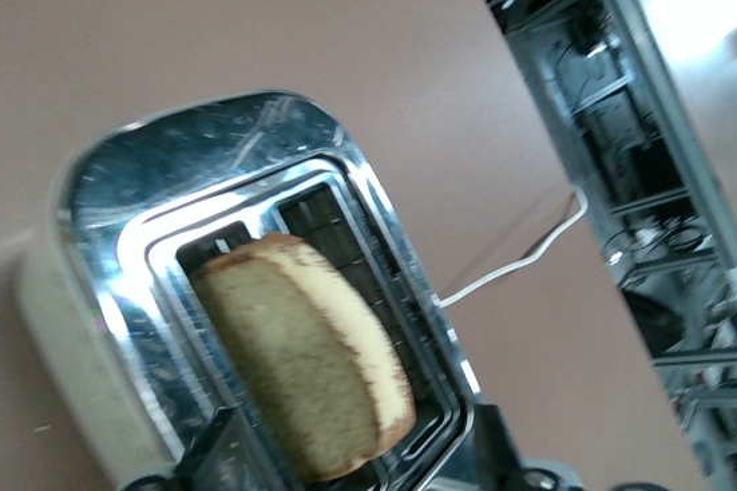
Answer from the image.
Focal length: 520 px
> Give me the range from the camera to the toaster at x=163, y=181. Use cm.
Approximately 21cm.
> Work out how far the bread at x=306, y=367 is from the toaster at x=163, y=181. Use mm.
approx 94mm
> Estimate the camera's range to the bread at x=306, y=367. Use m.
The bread at x=306, y=367 sits about 0.20m away.
